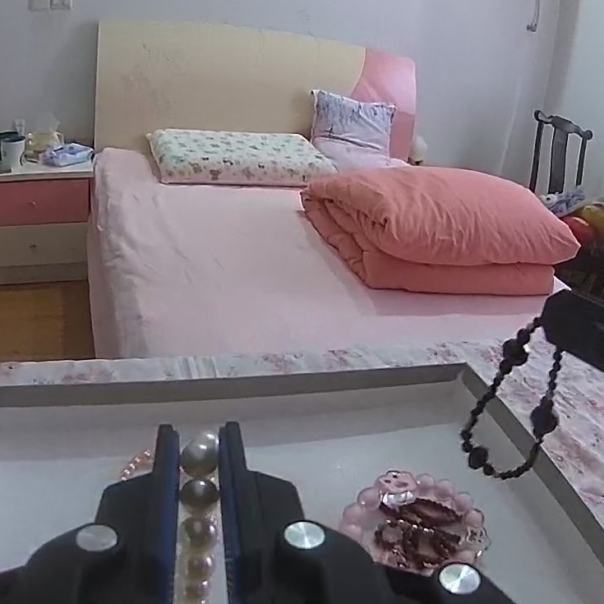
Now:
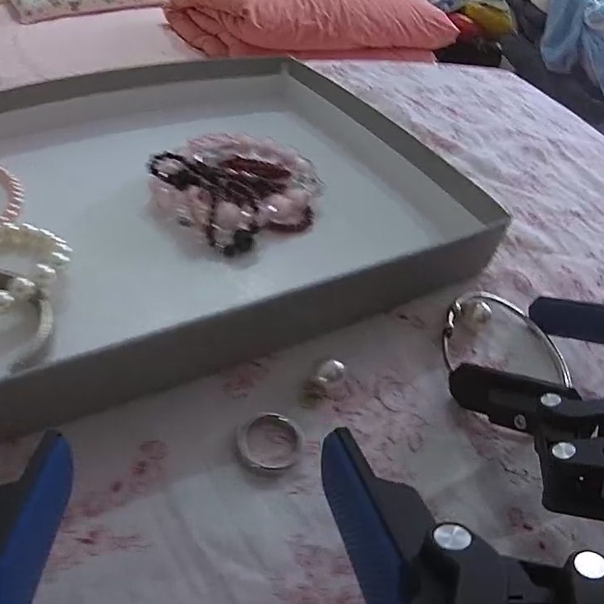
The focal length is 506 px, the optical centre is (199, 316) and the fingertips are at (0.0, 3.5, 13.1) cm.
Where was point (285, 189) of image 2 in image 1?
[458, 546]
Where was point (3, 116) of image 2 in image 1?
[183, 403]
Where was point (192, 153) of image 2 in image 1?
[379, 494]
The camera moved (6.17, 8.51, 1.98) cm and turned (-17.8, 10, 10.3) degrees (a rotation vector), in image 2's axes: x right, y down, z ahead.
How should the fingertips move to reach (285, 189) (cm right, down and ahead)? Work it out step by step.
Match in image 1: (458, 546)
Lens distortion: too large to triangulate
Depth by eye: about 23.9 cm
Right of the camera: about 4.2 cm
Down from the camera: about -6.2 cm
From the fingertips = (right, down, depth) - fingertips = (4.2, -6.2, 23.9) - (0.0, 3.5, 13.1) = (4.2, -9.7, 10.8) cm
Would the fingertips close on that exact spot? no
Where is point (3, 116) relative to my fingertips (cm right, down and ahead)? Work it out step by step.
Match in image 1: (183, 403)
Lens distortion: too large to triangulate
Depth by eye: about 27.0 cm
Right of the camera: about -11.7 cm
Down from the camera: about -12.0 cm
From the fingertips = (right, down, depth) - fingertips = (-11.7, -12.0, 27.0) - (0.0, 3.5, 13.1) = (-11.7, -15.5, 13.9) cm
Would the fingertips close on that exact spot? no
